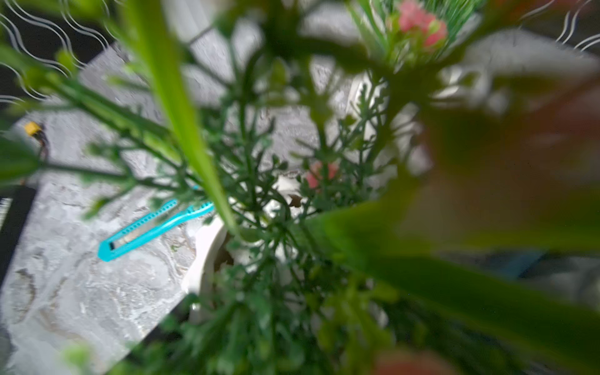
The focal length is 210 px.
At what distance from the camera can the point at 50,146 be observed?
0.281 m

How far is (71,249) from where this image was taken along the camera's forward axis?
0.763ft

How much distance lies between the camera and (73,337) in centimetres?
20.4

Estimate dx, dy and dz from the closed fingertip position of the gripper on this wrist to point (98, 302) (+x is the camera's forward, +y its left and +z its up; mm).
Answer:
(118, 197, -61)

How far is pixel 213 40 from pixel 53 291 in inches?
14.05

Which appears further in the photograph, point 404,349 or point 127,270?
point 127,270

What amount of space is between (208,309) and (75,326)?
0.786 ft

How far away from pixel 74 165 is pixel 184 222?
17.4cm

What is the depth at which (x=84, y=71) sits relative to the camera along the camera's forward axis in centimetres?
32.4

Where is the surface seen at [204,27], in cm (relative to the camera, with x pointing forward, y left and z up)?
(33.9, 14.1, 23.6)

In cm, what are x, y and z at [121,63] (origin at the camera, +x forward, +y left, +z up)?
(32.3, 26.3, 17.3)

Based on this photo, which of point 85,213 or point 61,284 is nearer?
point 61,284

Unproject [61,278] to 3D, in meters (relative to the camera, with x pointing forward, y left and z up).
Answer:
(0.222, 0.245, -0.094)

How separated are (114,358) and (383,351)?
0.257 metres

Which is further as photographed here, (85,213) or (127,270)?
(85,213)

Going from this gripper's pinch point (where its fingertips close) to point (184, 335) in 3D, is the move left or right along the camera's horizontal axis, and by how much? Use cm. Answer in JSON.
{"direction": "left", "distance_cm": 3.5}

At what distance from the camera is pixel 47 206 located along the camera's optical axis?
252 millimetres

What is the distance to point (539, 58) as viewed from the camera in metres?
0.282

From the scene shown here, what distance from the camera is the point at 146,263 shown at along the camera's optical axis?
0.727 feet

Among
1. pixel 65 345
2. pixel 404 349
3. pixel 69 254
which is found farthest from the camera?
pixel 69 254

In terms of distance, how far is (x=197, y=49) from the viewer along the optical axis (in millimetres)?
324

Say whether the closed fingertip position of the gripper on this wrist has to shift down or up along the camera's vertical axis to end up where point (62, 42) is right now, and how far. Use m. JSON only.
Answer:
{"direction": "up", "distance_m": 0.263}

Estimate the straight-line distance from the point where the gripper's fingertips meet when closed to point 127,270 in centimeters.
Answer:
21.8

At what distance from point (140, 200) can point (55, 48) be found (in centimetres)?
30.8

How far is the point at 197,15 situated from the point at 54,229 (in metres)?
0.345

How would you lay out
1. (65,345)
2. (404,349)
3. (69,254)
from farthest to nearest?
(69,254) > (65,345) > (404,349)

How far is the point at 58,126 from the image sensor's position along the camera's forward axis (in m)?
0.291
